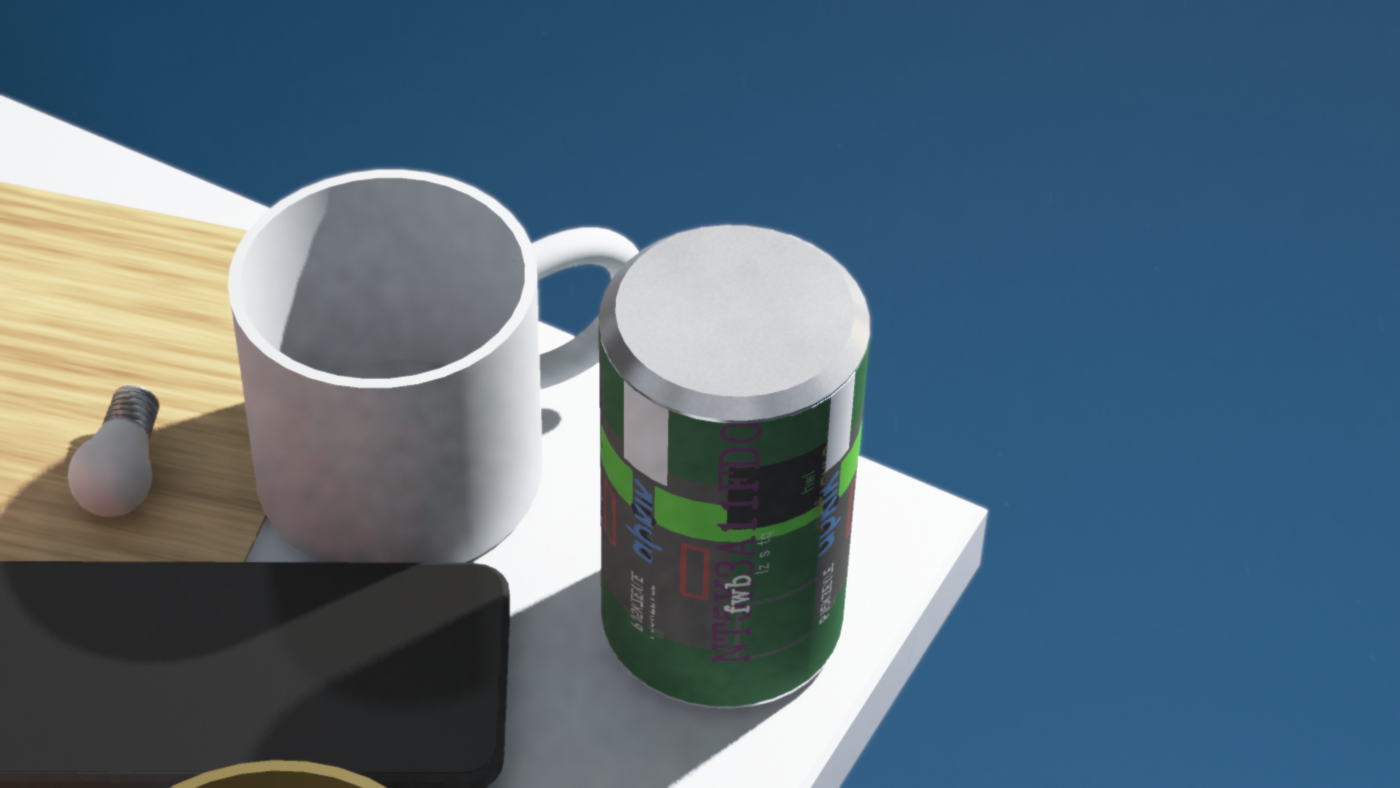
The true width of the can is 64 mm.
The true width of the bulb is 19 mm.
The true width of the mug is 91 mm.
